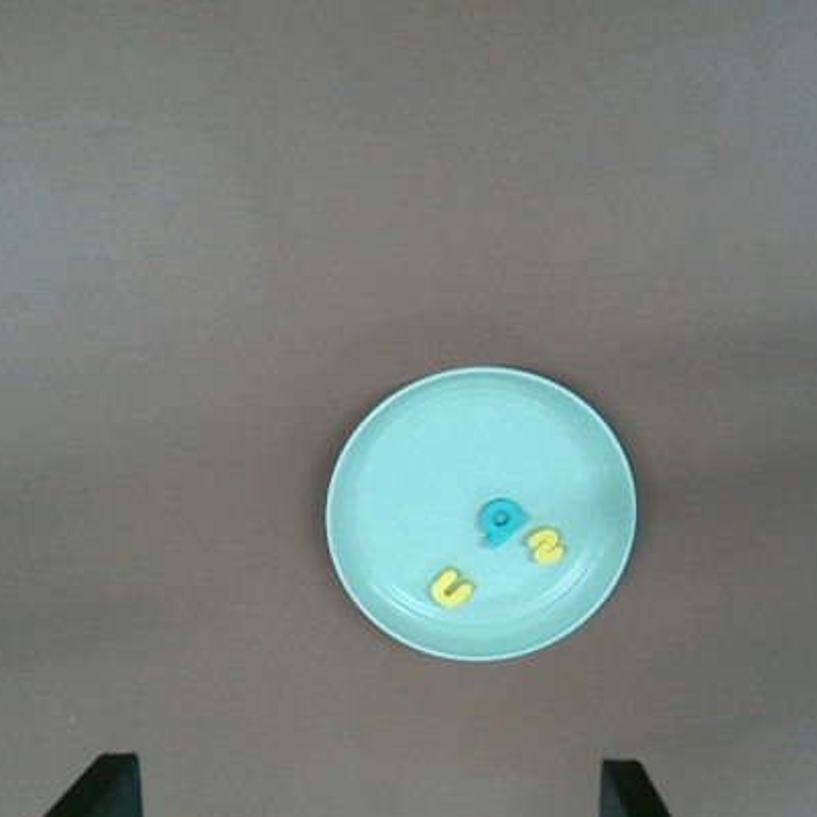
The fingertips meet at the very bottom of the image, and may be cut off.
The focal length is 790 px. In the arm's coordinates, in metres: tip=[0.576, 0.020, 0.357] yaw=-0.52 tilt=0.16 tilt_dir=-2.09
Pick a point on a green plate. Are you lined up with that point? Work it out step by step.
Green plate: at (405, 476)
Going straight down, the gripper lands at: (407, 435)
Error right in the image ~ -0.001 m
Error up in the image ~ -0.028 m
Image right, in the arm's axes = (cos(yaw), sin(yaw)) = (cos(-0.52), sin(-0.52)) = (0.868, -0.497)
Image up, in the arm's axes = (-sin(yaw), cos(yaw)) = (0.497, 0.868)
Move = error right * image right + error up * image up = -0.001 * (0.868, -0.497) + (-0.028) * (0.497, 0.868) = (-0.015, -0.024) m
New position = tip + move = (0.576, 0.020) + (-0.015, -0.024) = (0.561, -0.004) m
Distance to move = sqrt((-0.015)**2 + (-0.024)**2) = 0.028 m
Lined up (within 0.02 m)? 0.028 >= 0.02, so no
